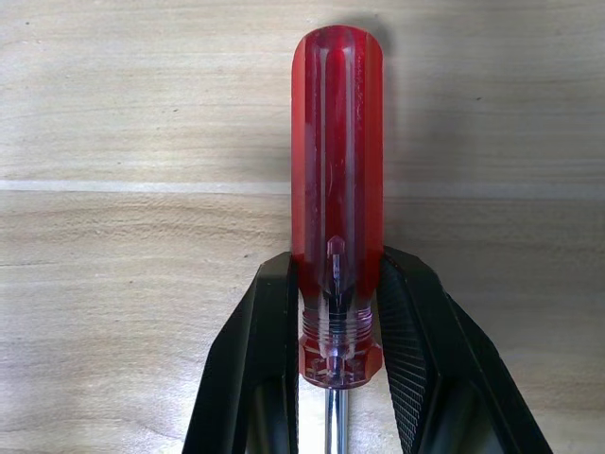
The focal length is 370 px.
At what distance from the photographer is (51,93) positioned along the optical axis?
0.397 feet

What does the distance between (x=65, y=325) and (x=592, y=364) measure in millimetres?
157

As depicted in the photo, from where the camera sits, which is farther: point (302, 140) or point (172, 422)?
point (172, 422)

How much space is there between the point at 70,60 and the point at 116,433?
0.121 metres

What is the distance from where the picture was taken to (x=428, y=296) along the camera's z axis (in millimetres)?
72

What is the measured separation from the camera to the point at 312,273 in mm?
91

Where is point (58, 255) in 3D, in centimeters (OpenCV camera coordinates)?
(-7.9, 0.8, 12.1)

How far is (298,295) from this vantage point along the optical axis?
8.6 cm

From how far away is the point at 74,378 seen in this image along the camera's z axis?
118mm

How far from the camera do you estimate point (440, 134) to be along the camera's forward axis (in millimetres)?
106

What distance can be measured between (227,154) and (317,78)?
0.039 metres

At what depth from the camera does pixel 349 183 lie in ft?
0.286

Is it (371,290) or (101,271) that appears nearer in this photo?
(371,290)

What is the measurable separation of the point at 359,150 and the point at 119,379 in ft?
0.329

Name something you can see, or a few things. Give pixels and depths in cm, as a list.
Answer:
- red-handled screwdriver (336, 204): 8.7 cm

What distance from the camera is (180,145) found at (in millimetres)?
116

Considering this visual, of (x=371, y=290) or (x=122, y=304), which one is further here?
(x=122, y=304)

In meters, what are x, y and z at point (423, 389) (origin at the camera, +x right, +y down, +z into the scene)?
(0.021, 0.026, 0.062)
